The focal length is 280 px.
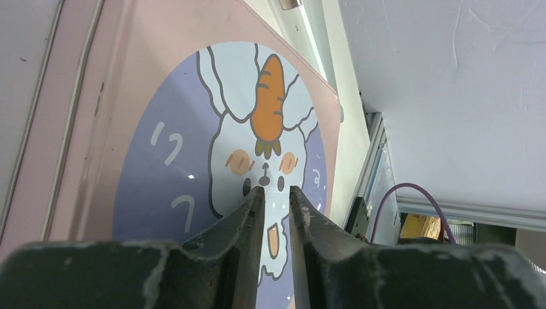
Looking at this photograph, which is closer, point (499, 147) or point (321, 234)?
point (321, 234)

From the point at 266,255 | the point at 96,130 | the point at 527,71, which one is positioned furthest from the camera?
the point at 527,71

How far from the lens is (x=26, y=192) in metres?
0.11

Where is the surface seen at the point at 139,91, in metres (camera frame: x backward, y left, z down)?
(-0.091, 0.045, -0.021)

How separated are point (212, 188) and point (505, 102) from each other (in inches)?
21.43

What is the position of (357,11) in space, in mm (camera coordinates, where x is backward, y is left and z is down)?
(-462, -134, -240)

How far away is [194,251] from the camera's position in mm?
68

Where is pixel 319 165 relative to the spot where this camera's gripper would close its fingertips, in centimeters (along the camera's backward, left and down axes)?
(-6.2, -3.4, -1.1)

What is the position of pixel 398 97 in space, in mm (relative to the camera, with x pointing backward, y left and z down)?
(-543, -238, -113)

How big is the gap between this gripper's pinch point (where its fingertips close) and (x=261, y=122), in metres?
0.04

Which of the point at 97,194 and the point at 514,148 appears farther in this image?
the point at 514,148

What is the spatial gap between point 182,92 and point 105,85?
2.7 centimetres

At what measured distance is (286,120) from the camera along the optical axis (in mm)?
170

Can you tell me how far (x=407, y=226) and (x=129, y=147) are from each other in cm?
87.9

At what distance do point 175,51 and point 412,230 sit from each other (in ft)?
2.87

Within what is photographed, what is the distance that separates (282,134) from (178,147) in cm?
7.5

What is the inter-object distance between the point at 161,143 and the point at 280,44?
0.09 metres

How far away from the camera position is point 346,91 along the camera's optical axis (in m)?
0.41

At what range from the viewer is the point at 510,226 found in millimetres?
618

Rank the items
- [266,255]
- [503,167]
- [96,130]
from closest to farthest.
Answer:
[96,130]
[266,255]
[503,167]

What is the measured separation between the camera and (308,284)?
0.06 m

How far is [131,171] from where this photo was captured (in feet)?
0.30

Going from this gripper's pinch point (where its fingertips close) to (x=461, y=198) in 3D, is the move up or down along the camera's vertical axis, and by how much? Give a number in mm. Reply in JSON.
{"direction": "down", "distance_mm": 85}

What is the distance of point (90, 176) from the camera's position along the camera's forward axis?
0.266 ft

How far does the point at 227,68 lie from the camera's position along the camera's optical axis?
0.405 ft

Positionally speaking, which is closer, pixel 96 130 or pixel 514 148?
pixel 96 130

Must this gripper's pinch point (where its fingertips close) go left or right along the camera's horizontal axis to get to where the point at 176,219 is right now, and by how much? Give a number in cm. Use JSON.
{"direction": "left", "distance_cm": 3.7}
